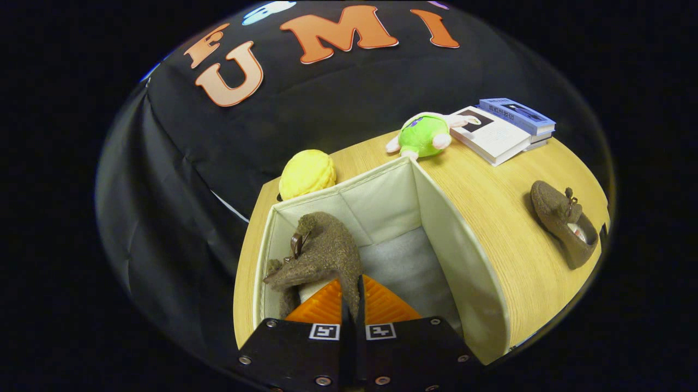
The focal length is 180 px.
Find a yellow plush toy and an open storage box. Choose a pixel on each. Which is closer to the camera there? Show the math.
Yellow plush toy: at (307, 173), depth ≈ 40.1 cm
Open storage box: at (463, 256), depth ≈ 13.1 cm
Compare the depths: 13.1 < 40.1
Answer: open storage box
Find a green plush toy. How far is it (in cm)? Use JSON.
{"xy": [428, 134], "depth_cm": 33.9}
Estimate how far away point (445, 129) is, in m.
0.328
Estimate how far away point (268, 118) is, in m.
0.554
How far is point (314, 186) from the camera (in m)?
0.403
